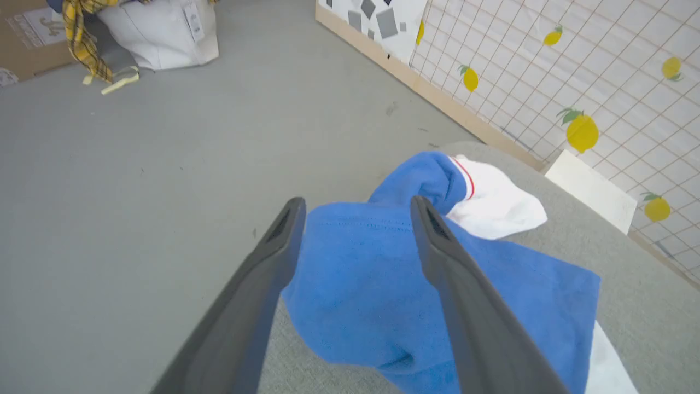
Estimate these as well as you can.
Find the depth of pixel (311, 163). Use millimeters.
772 mm
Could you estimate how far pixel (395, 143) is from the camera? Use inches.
33.9 in
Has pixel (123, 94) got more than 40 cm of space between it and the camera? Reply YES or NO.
YES
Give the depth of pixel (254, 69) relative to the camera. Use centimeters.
99.7 cm
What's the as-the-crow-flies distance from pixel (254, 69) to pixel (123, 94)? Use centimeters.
42.7 cm
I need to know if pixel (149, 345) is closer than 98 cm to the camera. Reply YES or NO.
YES
